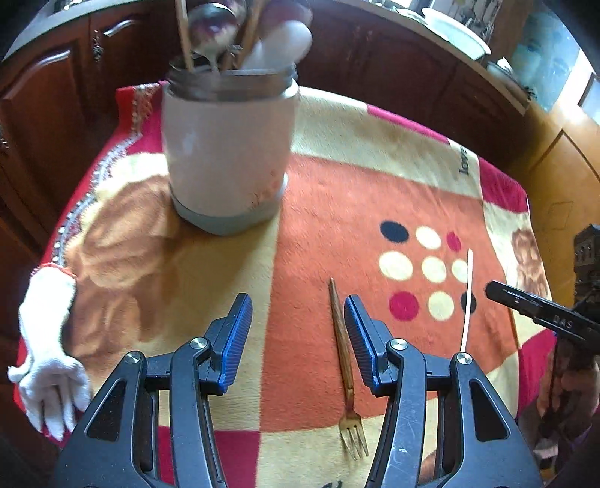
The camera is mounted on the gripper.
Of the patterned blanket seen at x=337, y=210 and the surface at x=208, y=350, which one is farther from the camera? patterned blanket seen at x=337, y=210
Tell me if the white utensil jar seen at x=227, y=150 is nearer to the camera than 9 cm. no
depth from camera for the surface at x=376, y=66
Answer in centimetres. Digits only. 66.7
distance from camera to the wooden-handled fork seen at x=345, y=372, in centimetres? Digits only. 14.8
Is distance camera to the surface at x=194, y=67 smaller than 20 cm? yes
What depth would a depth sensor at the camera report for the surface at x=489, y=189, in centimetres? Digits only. 31.3
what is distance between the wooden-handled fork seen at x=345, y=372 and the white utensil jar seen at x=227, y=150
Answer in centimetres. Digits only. 16.8
